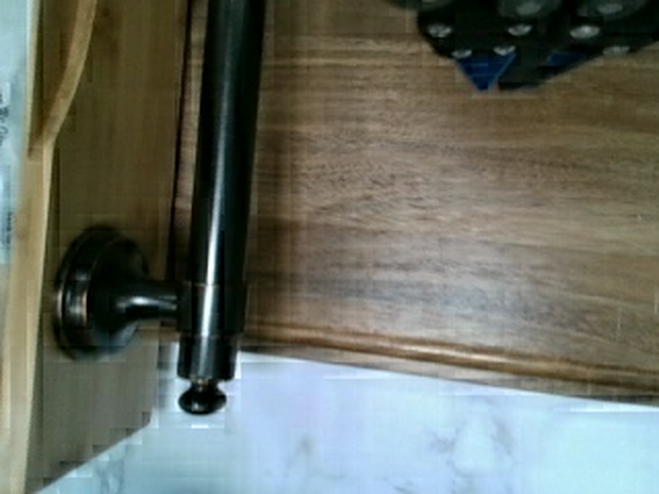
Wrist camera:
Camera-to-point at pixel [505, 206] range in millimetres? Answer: roughly 280 millimeters
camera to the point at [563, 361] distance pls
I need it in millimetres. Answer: roughly 276 millimeters
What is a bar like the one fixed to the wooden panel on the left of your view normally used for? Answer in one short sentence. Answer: It is normally used to hold a roll of paper or something to hang, such as a towel.
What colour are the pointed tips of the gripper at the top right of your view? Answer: Blue and black
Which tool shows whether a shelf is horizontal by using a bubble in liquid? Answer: A spirit level
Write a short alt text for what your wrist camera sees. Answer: A dark metal bar on a round mount is fixed to a wooden panel, with a brown wood-grain surface and a pale marbled surface nearby.
